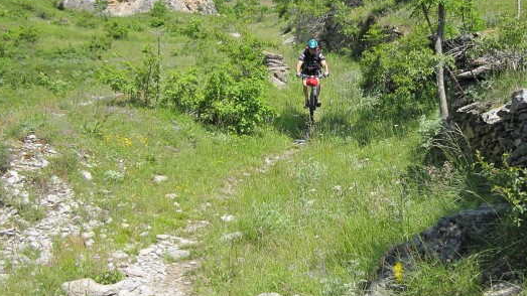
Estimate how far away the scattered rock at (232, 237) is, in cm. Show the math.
Edges: (220, 239), (242, 234)
Actual span ≈ 28.5 cm
Apparent span = √((242 − 220)² + (239 − 234)²) = 23 px
Focal length ≈ 450 px
Distance = focal length × actual span / apparent span = 450 × 28.5 / 23 = 557.6 cm
